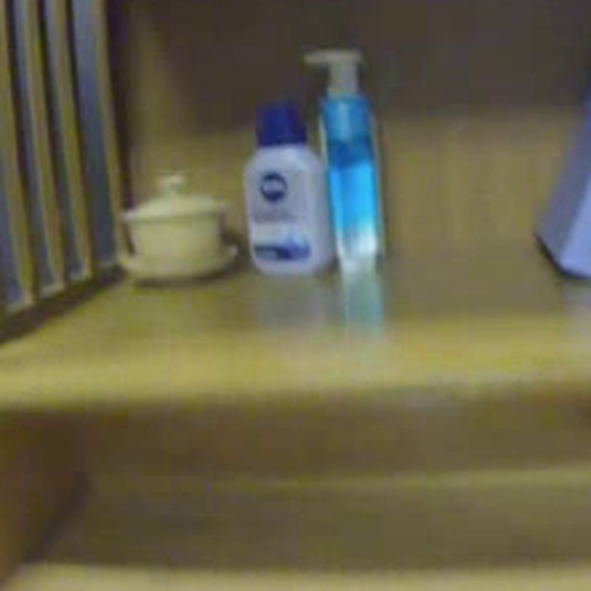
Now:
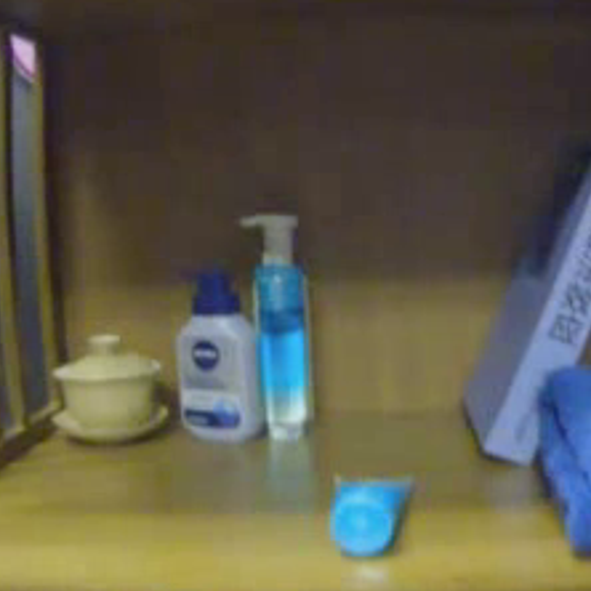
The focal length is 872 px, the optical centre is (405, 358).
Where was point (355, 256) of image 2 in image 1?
[422, 97]
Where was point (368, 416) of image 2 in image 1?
[440, 249]
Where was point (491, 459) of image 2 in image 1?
[567, 275]
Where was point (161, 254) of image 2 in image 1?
[225, 106]
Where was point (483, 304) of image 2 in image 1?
[552, 138]
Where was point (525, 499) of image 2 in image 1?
out of view
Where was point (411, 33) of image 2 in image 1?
out of view
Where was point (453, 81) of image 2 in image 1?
out of view
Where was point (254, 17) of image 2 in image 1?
out of view
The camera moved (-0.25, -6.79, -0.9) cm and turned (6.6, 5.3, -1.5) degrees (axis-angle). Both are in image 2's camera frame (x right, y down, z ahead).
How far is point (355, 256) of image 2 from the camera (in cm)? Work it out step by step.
In image 1: (422, 97)
Lens distortion: too large to triangulate
Depth ≈ 71.5 cm
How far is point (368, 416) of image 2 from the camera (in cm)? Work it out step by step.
In image 1: (440, 249)
Lens distortion: too large to triangulate
Depth ≈ 70.9 cm
